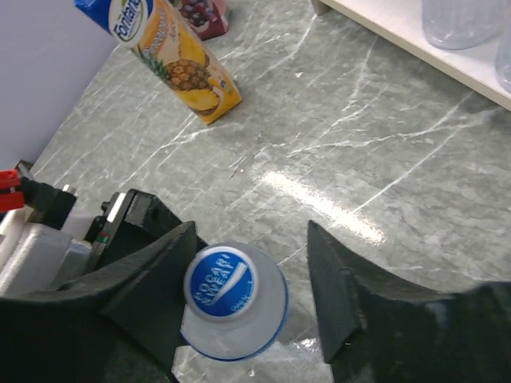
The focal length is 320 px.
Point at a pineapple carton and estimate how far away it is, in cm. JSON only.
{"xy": [148, 27], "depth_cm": 34.2}
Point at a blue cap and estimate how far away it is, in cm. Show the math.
Location: (220, 279)
Endpoints: (220, 246), (220, 320)
Apparent size = 320 - 246 = 74 px
Physical size ≈ 2.8 cm
Distance = focal length * physical size / apparent size = 320 * 2.8 / 74 = 12.1 cm
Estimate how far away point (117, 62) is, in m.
0.691
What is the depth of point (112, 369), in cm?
7.2
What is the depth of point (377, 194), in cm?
34.1
